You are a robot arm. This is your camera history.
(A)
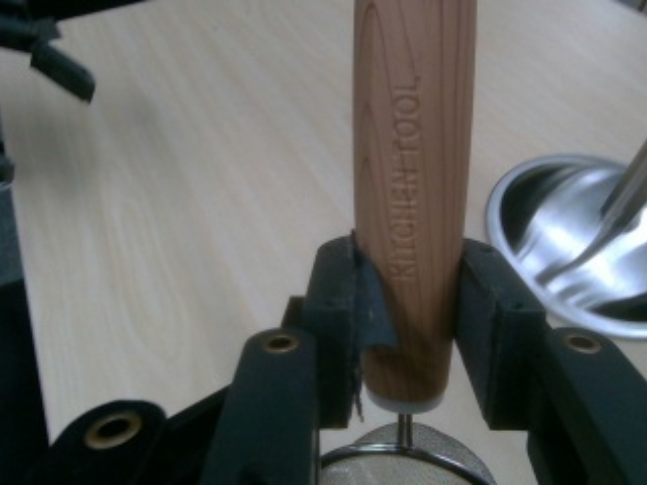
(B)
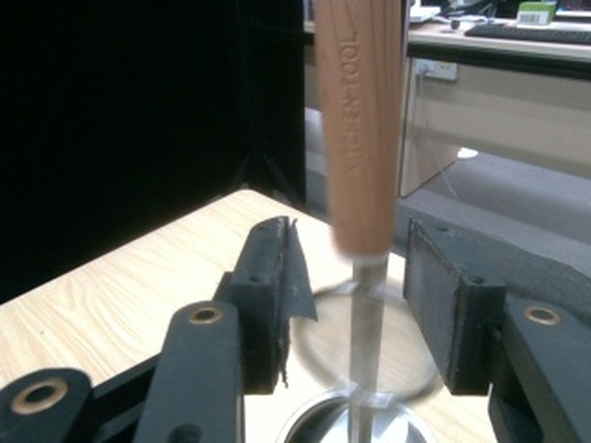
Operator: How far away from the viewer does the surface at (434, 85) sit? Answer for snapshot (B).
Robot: 168.7cm
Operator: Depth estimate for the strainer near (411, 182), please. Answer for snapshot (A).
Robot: 8.3cm
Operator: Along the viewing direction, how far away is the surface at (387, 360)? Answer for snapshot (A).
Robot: 9.4cm
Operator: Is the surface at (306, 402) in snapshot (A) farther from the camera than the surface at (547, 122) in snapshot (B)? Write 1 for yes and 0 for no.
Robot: 0
